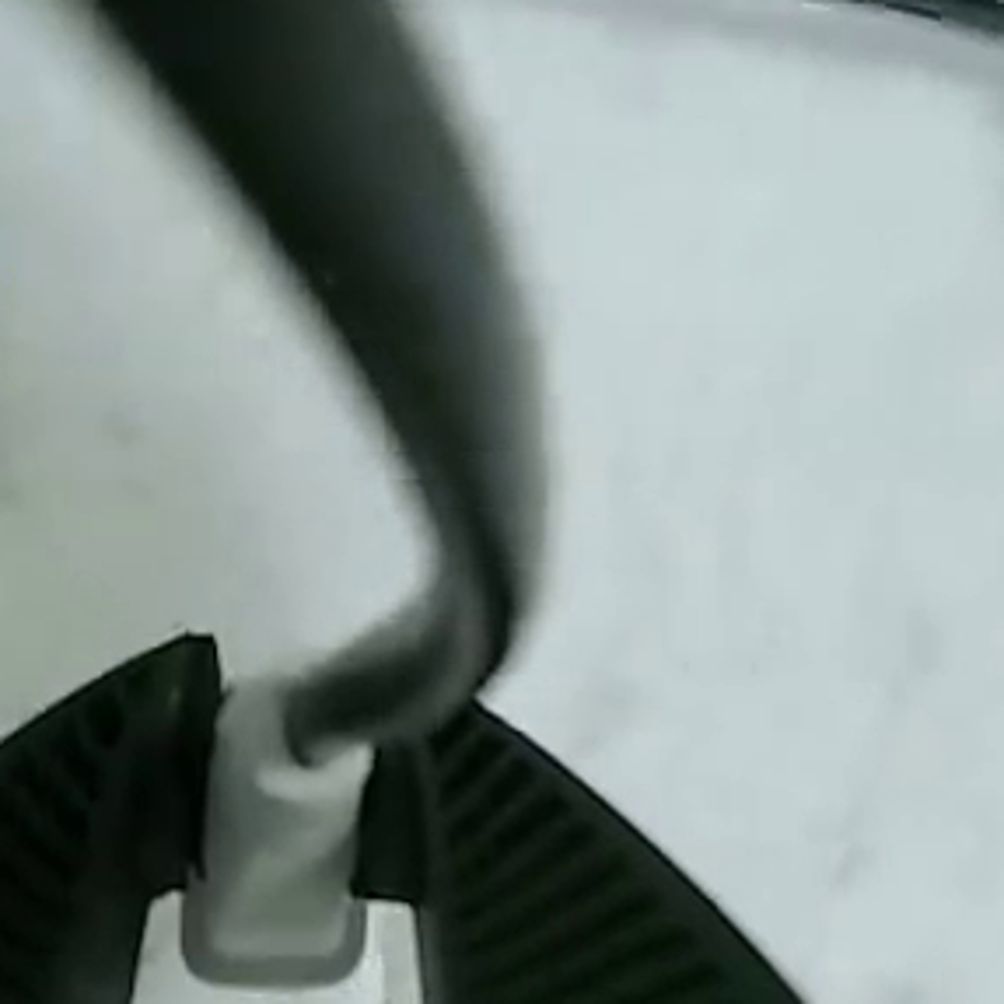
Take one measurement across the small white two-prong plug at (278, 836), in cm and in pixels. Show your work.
Physical span ≈ 1.2 cm
Edge pixels: (205, 829), (354, 844)
Apparent span = √((354 - 205)² + (844 - 829)²) = 150 px
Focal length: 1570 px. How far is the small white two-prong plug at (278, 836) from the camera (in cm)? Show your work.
Depth = focal length · physical span / apparent span = 1570 · 1.2 / 150 = 12.6 cm
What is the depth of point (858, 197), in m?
0.19
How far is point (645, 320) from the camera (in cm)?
18.8
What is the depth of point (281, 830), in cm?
12.4
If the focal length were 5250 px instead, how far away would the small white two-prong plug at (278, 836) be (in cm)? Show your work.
Depth = focal length · physical span / apparent span = 5250 · 1.2 / 150 = 42.0 cm
